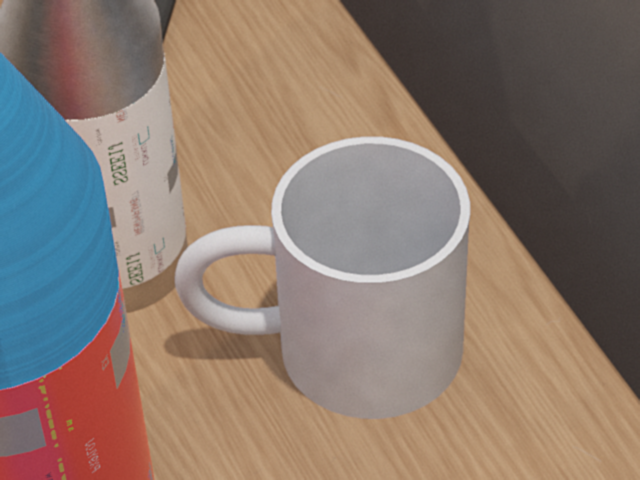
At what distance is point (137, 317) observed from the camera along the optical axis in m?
0.714

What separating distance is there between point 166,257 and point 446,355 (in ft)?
0.381

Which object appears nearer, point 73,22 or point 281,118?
point 73,22

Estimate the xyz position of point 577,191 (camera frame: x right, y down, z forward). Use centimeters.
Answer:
(11.4, -2.1, 81.7)

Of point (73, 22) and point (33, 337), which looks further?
point (73, 22)

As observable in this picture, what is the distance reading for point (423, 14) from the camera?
0.913 meters

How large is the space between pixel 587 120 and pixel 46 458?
1.098 feet

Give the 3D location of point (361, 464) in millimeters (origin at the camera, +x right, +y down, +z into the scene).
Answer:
(15, 81, 666)

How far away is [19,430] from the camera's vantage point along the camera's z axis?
0.519 meters

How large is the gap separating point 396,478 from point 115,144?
0.509ft

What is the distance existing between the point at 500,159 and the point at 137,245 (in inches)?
9.95

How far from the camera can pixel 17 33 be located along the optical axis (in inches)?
24.56

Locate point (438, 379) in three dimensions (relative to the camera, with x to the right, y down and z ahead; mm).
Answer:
(43, 51, 677)

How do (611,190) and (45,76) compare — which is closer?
(45,76)

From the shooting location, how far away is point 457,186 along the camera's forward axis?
650 mm

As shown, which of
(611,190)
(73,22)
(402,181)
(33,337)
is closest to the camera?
(33,337)

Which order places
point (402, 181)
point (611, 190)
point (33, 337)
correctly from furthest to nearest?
1. point (611, 190)
2. point (402, 181)
3. point (33, 337)

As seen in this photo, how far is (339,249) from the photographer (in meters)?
0.705

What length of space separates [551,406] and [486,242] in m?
0.083

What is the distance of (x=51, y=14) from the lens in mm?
615

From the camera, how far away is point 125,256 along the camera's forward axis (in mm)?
692

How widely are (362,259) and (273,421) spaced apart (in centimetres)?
7.5

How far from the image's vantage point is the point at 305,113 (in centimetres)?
78.7
